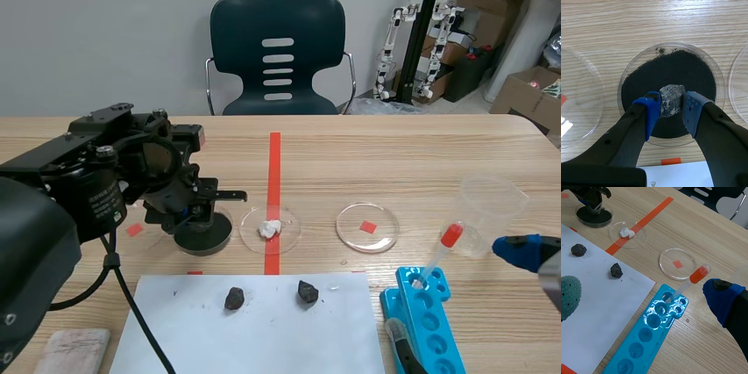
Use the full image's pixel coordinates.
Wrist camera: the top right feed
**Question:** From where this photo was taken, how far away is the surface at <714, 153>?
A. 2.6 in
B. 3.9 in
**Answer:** B

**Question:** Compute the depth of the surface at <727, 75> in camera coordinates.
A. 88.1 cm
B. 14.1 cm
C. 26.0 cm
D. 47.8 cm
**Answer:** B

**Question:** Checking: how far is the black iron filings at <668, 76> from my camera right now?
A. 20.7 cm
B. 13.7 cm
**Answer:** B

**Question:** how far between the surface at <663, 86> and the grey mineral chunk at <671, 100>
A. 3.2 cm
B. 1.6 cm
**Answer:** B

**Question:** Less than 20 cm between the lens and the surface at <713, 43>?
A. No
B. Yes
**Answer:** B

